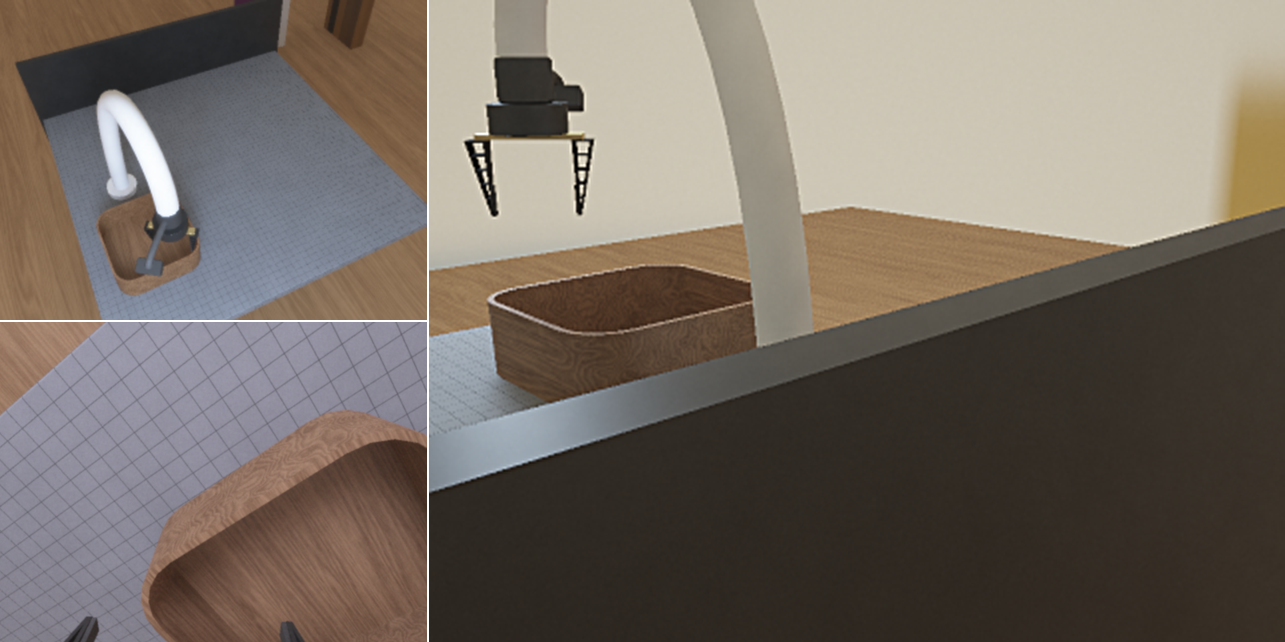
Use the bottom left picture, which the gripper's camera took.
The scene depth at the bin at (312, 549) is 28.1 centimeters.
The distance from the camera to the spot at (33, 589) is 31.2 centimeters.
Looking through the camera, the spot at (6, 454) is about 25.9 centimeters away.
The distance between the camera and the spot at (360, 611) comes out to 30.6 centimeters.
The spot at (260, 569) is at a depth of 29.1 centimeters.
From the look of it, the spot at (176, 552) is 20.1 centimeters from the camera.
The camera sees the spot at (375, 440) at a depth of 17.0 centimeters.
